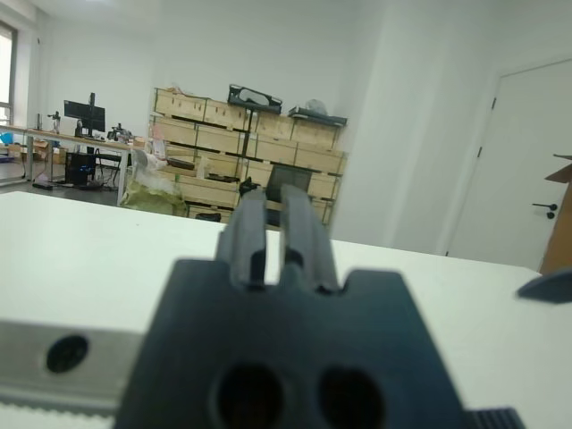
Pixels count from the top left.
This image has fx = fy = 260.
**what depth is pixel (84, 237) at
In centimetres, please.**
42.9 centimetres.

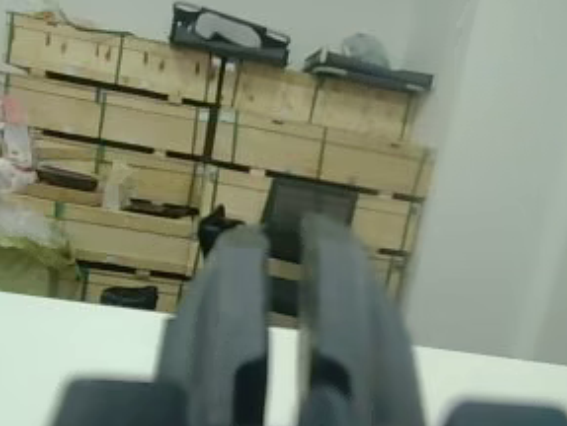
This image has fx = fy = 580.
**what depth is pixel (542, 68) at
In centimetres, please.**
257.4 centimetres.

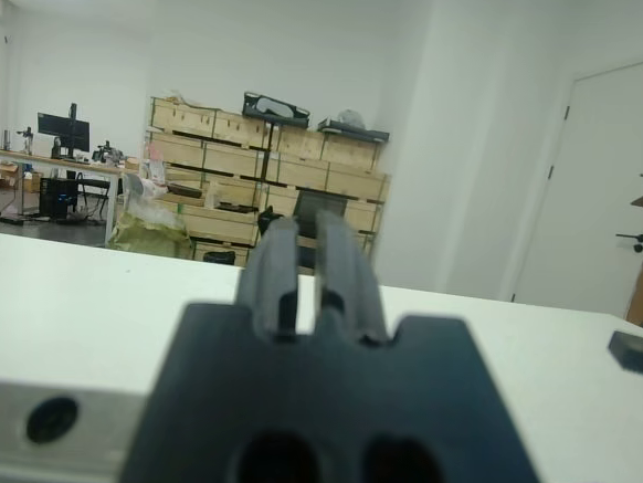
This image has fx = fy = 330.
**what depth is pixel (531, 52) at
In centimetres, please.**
249.0 centimetres.

